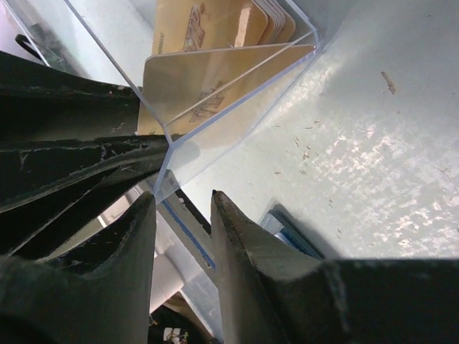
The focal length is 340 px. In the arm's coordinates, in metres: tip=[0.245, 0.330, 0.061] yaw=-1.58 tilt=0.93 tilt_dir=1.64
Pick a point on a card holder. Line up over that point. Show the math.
Card holder: pixel (190, 32)
Going straight down, the gripper lands at: (267, 139)
Gap right in the image ≈ -0.041 m
Gap up in the image ≈ 0.044 m
Image right, in the arm's axes = (cos(yaw), sin(yaw)) = (cos(-1.58), sin(-1.58)) = (-0.009, -1.000)
Image up, in the arm's axes = (-sin(yaw), cos(yaw)) = (1.000, -0.009)
Move = gap right * image right + gap up * image up = -0.041 * (-0.009, -1.000) + 0.044 * (1.000, -0.009) = (0.044, 0.041) m
Target = tip + move = (0.245, 0.330) + (0.044, 0.041) = (0.289, 0.371) m
Distance to move = sqrt(0.044^2 + 0.041^2) = 0.060 m
Lined up already (within 0.02 m)? 0.060 >= 0.02, so no
